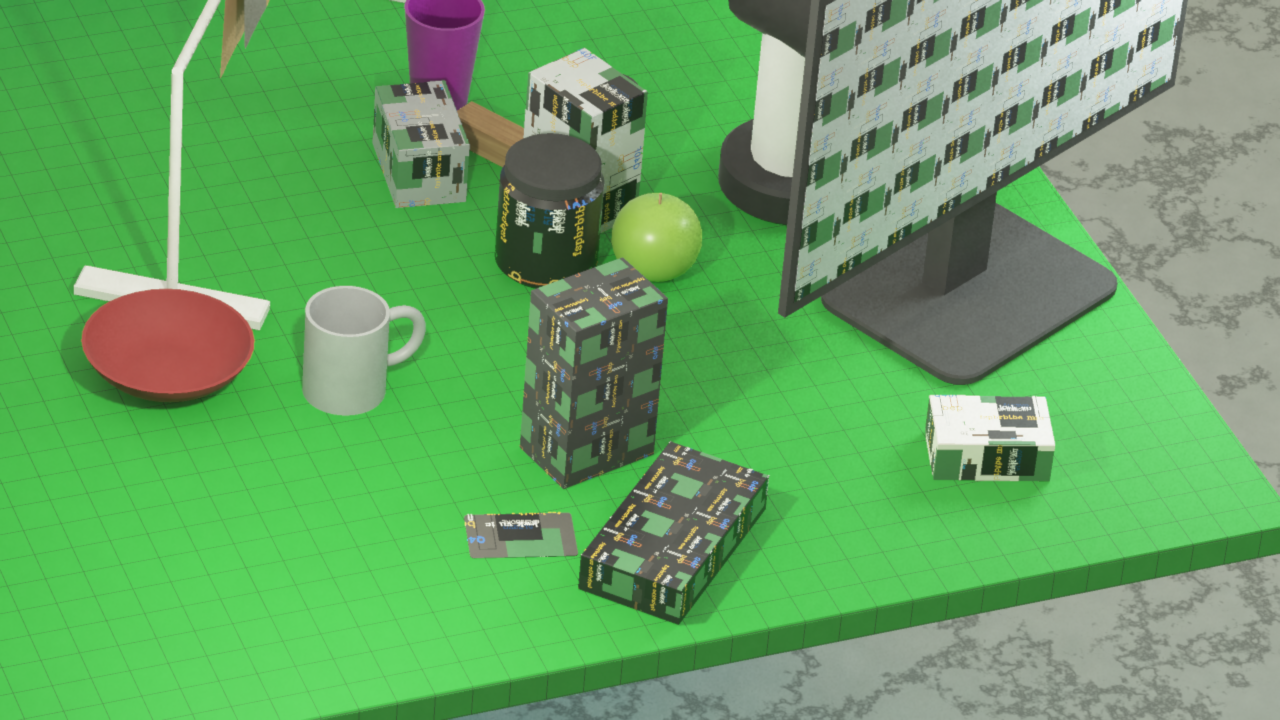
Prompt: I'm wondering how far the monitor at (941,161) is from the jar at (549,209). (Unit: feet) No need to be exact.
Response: Around 1 foot

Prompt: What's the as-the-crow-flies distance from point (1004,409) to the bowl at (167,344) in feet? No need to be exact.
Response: Around 2 feet

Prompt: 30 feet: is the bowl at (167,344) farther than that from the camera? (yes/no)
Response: No

